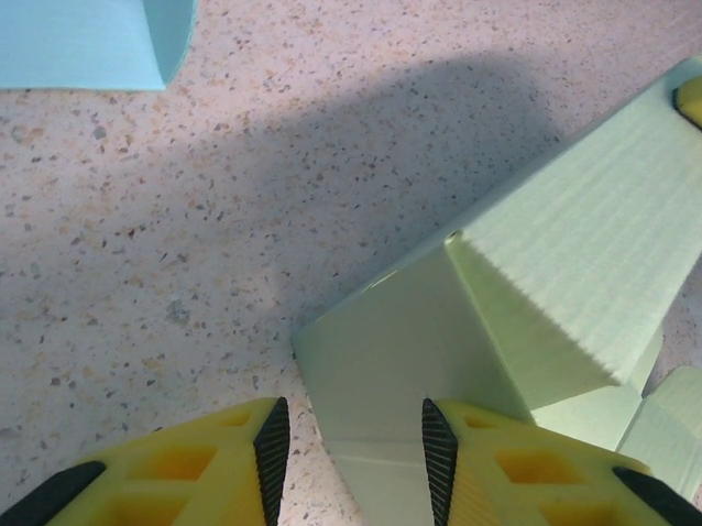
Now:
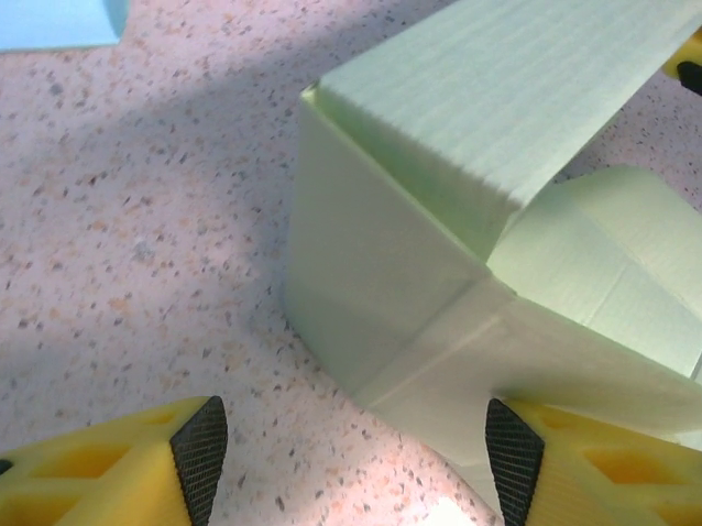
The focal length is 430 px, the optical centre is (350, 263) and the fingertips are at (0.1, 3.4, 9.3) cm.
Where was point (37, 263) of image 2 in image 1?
[73, 316]
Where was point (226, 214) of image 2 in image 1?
[257, 276]
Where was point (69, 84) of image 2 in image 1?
[113, 127]
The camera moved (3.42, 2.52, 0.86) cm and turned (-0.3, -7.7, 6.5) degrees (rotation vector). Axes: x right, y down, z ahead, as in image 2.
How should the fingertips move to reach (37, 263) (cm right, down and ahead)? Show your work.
Match in image 1: (73, 316)
Lens distortion: small
Corrected for the turn = (73, 316) rotated by (0.3, 7.7, -6.5) degrees = (156, 336)
Shift in x = 156 - 37 = 119 px
Pixels from centre = 156 - 350 = -194 px
Depth = (focal length × move right - pixels from centre × move ahead) / shift = (430 × 3.42 - (-194) × 0.86) / 119 = (1470.6 - (-166.84)) / 119 = 1637.44 / 119 = 13.8 cm
Right of the camera ≈ -10.2 cm
Down from the camera ≈ 0.0 cm
From the fingertips = (right, down, depth) - fingertips = (-10.2, 0.0, 13.8) - (0.1, 3.4, 9.3) = (-10.3, -3.4, 4.5) cm
Between the fingers? no
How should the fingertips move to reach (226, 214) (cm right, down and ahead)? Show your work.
Match in image 1: (257, 276)
Lens distortion: small
Corrected for the turn = (257, 276) rotated by (0.3, 7.7, -6.5) degrees = (318, 281)
Shift in x = 318 - 226 = 92 px
Pixels from centre = 318 - 350 = -32 px
Depth = (focal length × move right - pixels from centre × move ahead) / shift = (430 × 3.42 - (-32) × 0.86) / 92 = (1470.6 - (-27.52)) / 92 = 1498.12 / 92 = 16.3 cm
Right of the camera = (x - centre x) × depth / focal length = (226 - 350) × 16.3 / 430 = -4.7 cm
Down from the camera = (y - centre y) × depth / focal length = (214 - 263) × 16.3 / 430 = -1.9 cm
From the fingertips = (right, down, depth) - fingertips = (-4.7, -1.9, 16.3) - (0.1, 3.4, 9.3) = (-4.8, -5.3, 7.0) cm
Between the fingers? no
